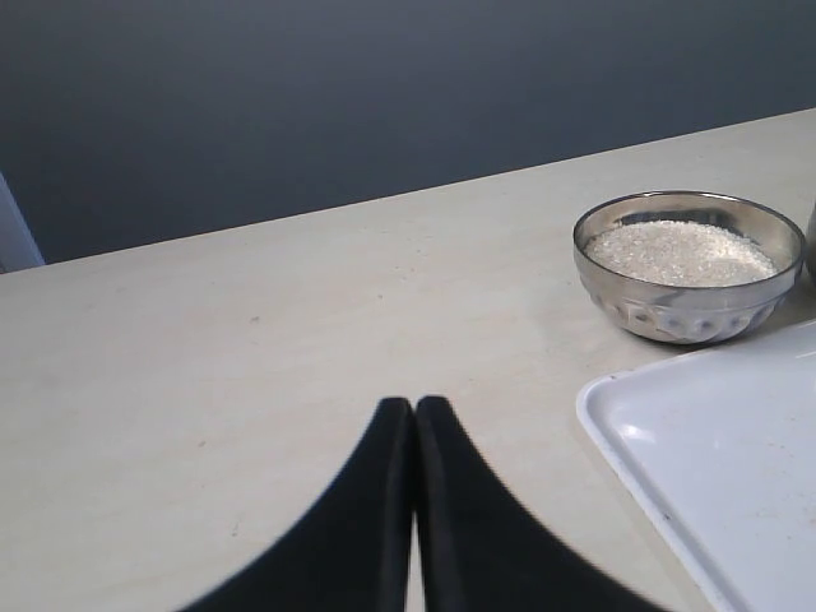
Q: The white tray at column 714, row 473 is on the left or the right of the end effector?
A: right
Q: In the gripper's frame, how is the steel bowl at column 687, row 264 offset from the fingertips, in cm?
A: 20.4 cm to the right, 8.1 cm down, 33.4 cm forward
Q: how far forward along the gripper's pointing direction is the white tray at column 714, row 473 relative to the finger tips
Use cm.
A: approx. 17.8 cm
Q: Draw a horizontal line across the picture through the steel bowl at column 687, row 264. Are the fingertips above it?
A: no
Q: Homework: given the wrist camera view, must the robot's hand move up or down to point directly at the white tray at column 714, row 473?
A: down
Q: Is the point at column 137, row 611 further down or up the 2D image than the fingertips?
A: down
